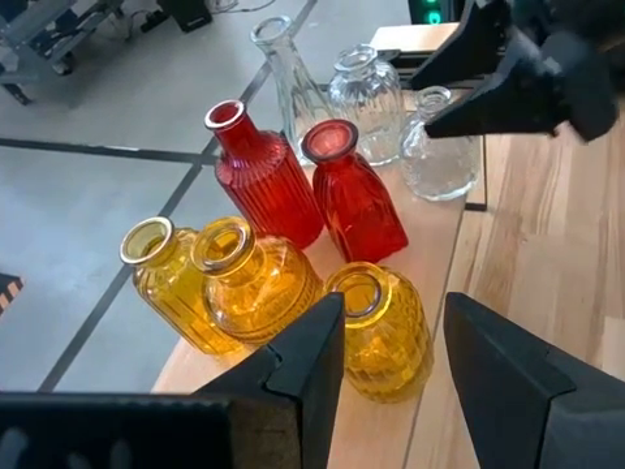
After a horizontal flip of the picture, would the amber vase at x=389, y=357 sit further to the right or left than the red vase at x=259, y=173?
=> Left.
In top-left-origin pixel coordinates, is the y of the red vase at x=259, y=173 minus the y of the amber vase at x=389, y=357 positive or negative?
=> Negative.
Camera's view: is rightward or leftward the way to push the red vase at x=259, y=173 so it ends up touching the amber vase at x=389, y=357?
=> Rightward.
